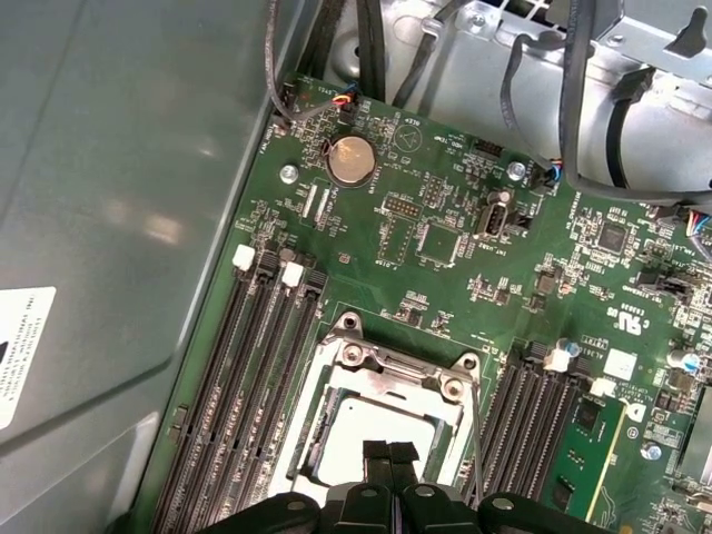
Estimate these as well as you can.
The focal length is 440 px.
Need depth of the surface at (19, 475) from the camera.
Approximately 4 in.
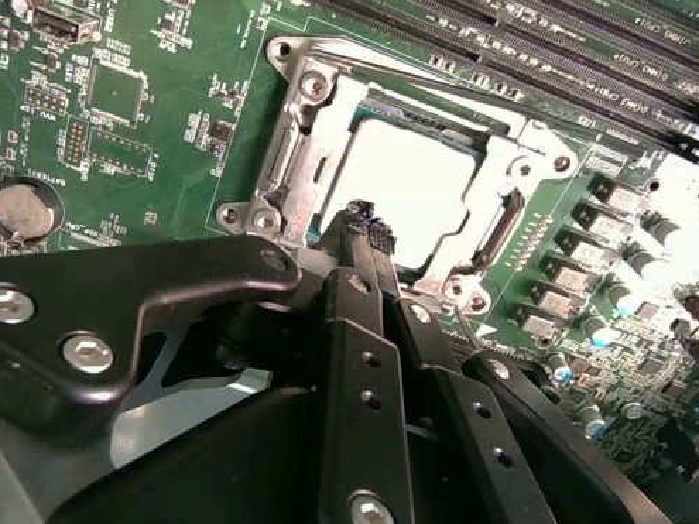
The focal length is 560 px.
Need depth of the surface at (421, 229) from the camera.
Approximately 7 in.
